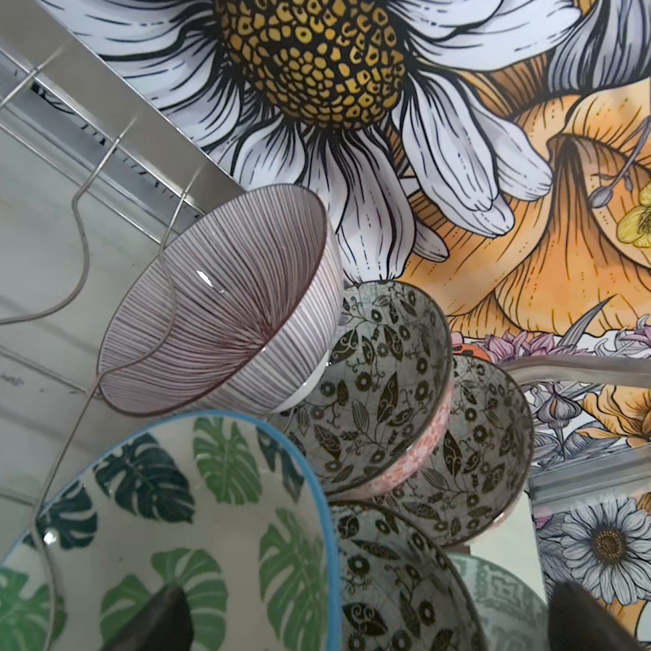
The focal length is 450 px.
Operator: teleop check: sideways distance from claw to the green geometric bowl at <511, 621>?
Robot: 0.071m right.
Operator: What advance is still needed to bring the fingertips level with the green leaf bowl at <171, 537>?
Robot: 0.053m.
Operator: Looking at the image, does the green leaf bowl at <171, 537> sit to the right of the end effector? (yes/no)
Robot: No.
Operator: left or right of the gripper, the black-and-white floral bowl at <408, 621>?
Robot: Right.
